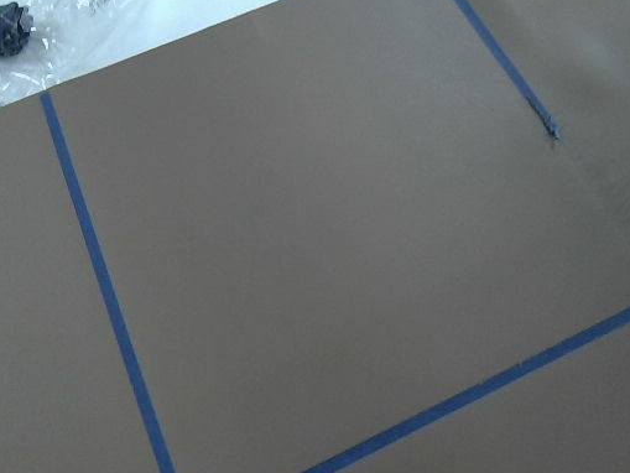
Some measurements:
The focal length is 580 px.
Quick check: how far is the spot at pixel column 567, row 455 from the spot at pixel column 138, row 431 in cm? No need to be exact. Answer in JSON.
=> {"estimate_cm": 31}
farther from camera: the spot at pixel column 144, row 409 than the spot at pixel column 305, row 123? Answer in JSON.
=> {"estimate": false}
Please report the distance between the lens and the spot at pixel column 417, row 297. I need it in cm. No need to be exact. Answer in JSON.
=> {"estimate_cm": 46}
